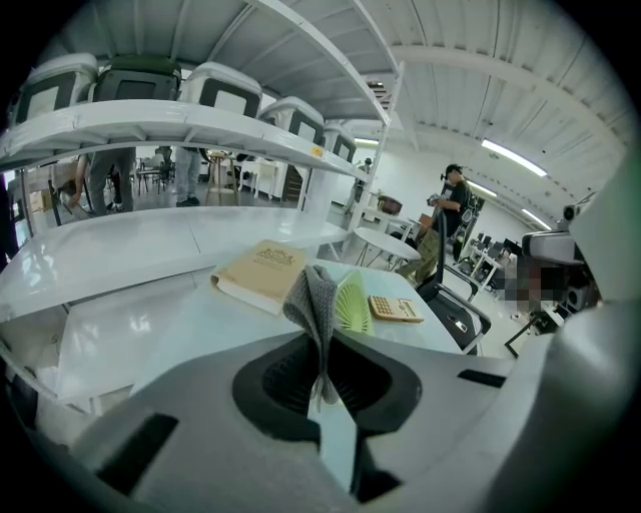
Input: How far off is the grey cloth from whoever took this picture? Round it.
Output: 7 cm
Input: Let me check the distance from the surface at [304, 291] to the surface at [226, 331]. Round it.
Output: 23 cm
